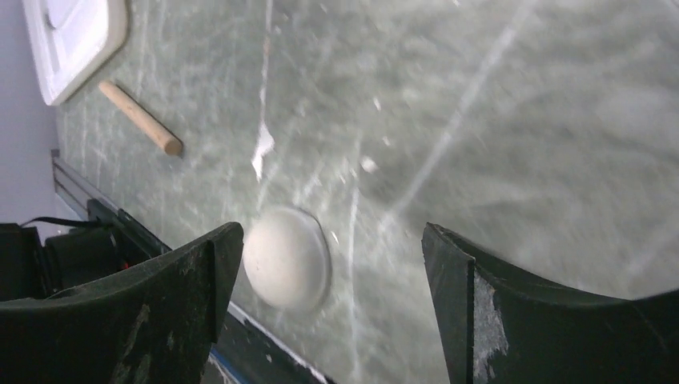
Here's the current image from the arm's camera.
Operator: from the fingertips, is the grey-white lid under 30 cm away
Robot: no
Operator: Which way is the white round dome, left or right of the gripper jaws?
Robot: left
Operator: Teleop check — nudging the hand 0.7 cm forward, would it still be short of the white round dome?
Robot: yes
